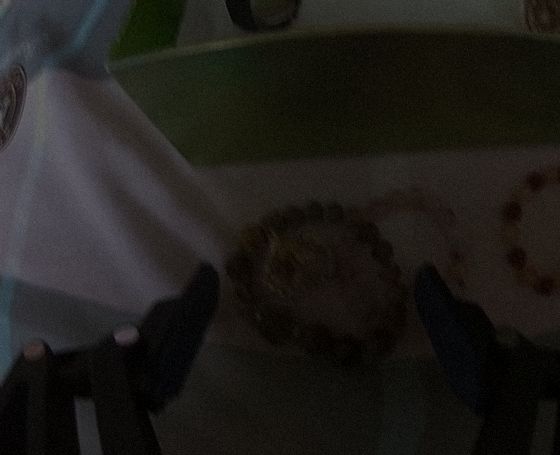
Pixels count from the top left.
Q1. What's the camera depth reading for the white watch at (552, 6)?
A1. 107 mm

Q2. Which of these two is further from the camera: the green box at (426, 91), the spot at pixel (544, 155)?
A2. The spot at pixel (544, 155)

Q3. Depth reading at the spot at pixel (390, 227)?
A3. 129 mm

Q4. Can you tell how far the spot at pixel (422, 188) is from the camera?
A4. 131 mm

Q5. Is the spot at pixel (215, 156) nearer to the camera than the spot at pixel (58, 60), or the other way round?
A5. The spot at pixel (215, 156)

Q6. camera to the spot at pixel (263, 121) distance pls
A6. 112 mm

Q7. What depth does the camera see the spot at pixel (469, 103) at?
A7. 97 mm

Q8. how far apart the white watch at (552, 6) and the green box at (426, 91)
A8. 120 mm

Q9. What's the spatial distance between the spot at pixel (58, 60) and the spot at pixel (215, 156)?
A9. 155 mm

